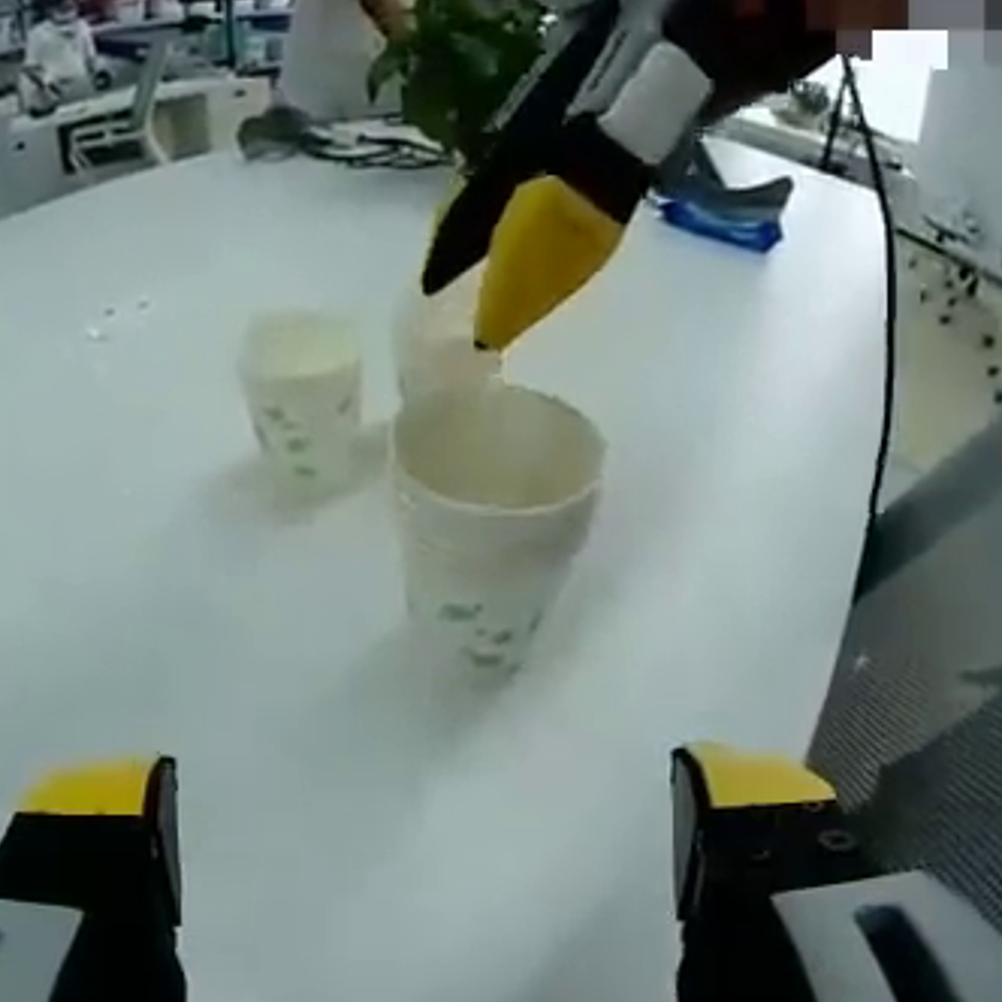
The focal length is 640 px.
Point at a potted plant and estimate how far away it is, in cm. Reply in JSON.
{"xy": [466, 49], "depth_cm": 69.5}
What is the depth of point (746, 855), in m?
0.07
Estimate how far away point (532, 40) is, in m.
0.69
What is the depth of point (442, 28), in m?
0.70
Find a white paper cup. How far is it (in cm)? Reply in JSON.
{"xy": [297, 357], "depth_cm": 33.8}
